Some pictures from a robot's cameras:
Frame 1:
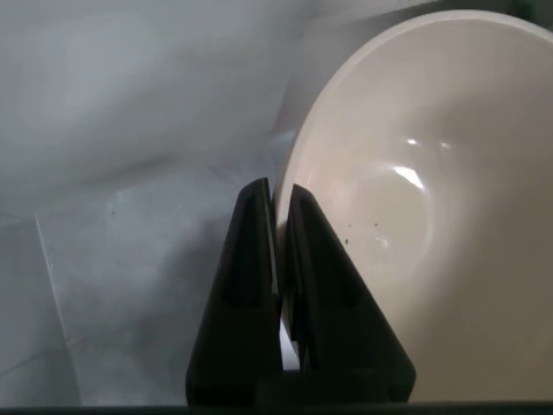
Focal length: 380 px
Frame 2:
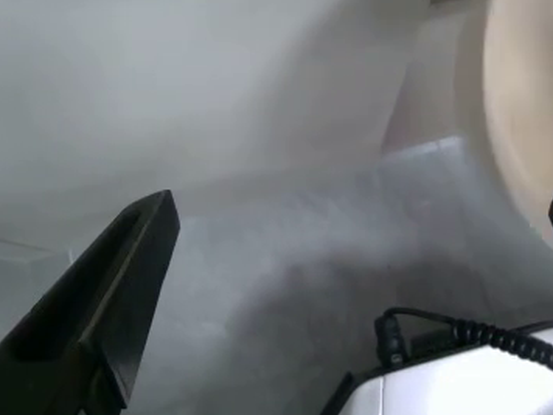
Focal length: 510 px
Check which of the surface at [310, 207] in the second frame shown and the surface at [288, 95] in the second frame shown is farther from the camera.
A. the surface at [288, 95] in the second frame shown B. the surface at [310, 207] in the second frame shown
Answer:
B. the surface at [310, 207] in the second frame shown
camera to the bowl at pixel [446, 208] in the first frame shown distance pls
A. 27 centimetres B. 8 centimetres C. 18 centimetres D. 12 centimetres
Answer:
C. 18 centimetres
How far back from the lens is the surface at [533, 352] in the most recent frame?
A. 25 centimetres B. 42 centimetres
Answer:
B. 42 centimetres
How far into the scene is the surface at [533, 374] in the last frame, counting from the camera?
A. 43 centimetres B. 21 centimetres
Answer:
A. 43 centimetres
